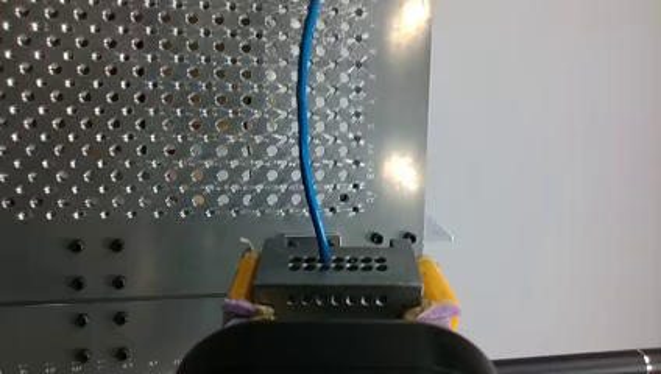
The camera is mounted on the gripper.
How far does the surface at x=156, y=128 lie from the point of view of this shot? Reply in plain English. Maybe 36.8 cm.
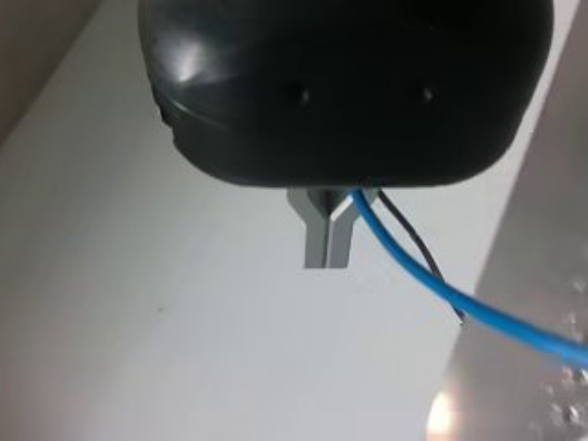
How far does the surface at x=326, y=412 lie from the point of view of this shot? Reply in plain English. Maybe 103.2 cm.
